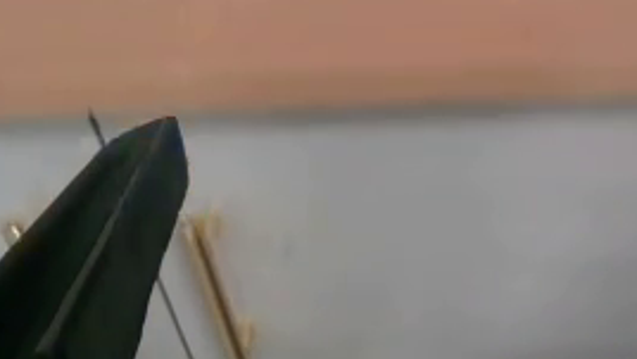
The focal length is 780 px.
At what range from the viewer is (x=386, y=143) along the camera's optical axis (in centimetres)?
33.1

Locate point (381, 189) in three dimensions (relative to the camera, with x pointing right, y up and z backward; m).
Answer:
(0.030, -0.004, -0.354)

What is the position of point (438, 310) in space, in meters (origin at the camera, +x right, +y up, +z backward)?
(0.069, -0.074, -0.430)

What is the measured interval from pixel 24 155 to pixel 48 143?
0.050ft

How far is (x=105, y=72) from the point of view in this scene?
312mm

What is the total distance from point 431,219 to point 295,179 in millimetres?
70

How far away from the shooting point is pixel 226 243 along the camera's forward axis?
1.273 feet

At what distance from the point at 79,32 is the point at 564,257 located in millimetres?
255

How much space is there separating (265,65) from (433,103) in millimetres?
68

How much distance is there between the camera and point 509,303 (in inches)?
16.62

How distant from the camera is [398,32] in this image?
0.31 metres

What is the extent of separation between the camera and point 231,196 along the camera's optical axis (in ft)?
1.19

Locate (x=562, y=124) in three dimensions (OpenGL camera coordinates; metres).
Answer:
(0.105, 0.024, -0.318)

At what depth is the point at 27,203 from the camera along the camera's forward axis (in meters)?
0.37

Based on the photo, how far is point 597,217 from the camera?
36.4 centimetres

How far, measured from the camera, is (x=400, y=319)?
43.7 cm
